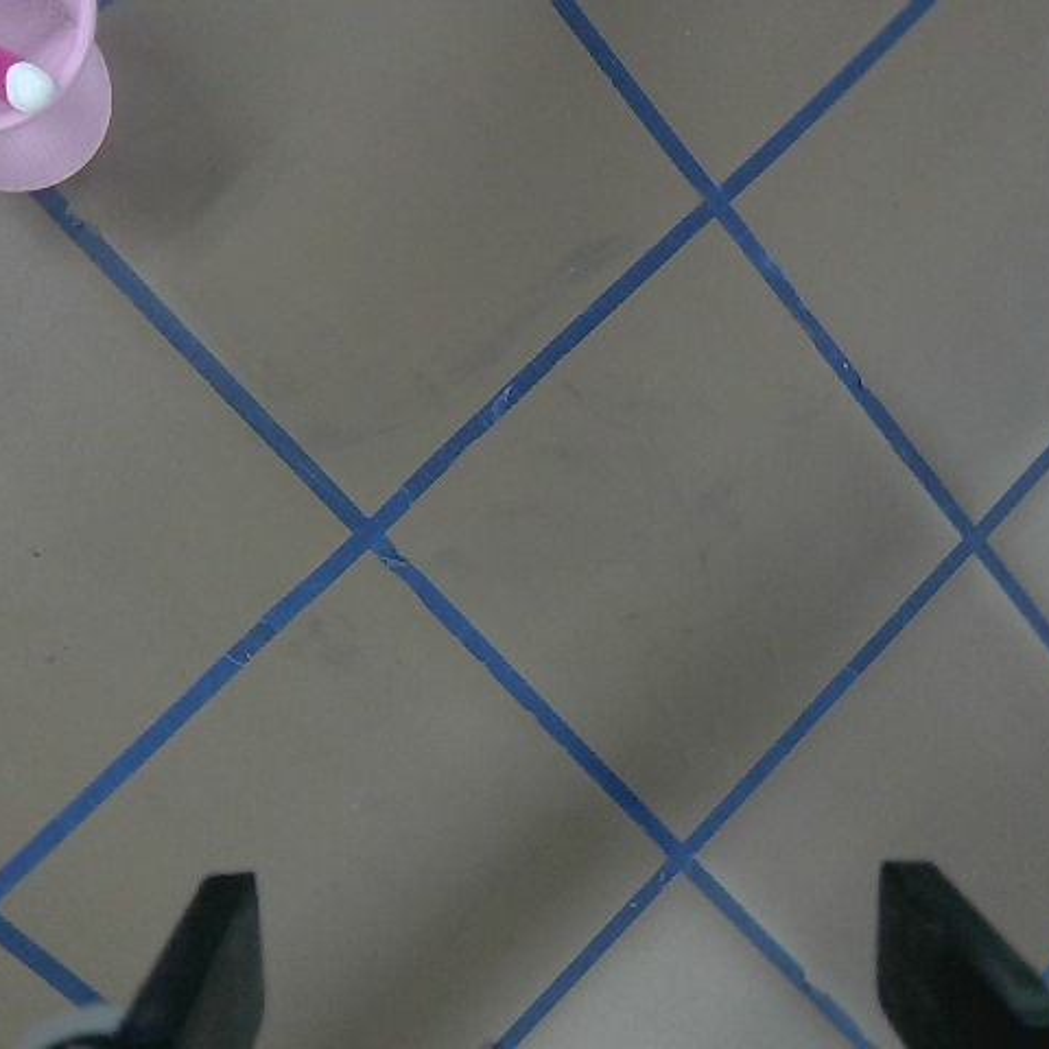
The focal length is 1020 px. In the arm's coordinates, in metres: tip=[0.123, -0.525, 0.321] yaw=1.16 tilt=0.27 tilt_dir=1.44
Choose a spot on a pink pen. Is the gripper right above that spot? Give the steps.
Pink pen: at (5, 75)
Where the gripper would land: (334, 628)
Offset right in the picture: about -0.113 m
Offset up in the picture: about 0.201 m
Picture right, in the arm's axes = (cos(yaw), sin(yaw)) = (cos(1.16), sin(1.16)) = (0.399, 0.917)
Picture up, in the arm's axes = (-sin(yaw), cos(yaw)) = (-0.917, 0.399)
Move = offset right * picture right + offset up * picture up = -0.113 * (0.399, 0.917) + 0.201 * (-0.917, 0.399) = (-0.229, -0.023) m
Goal = tip + move = (0.123, -0.525) + (-0.229, -0.023) = (-0.106, -0.548) m
Distance to move = sqrt((-0.229)^2 + (-0.023)^2) = 0.230 m
Lined up (within 0.02 m)? 0.230 >= 0.02, so no
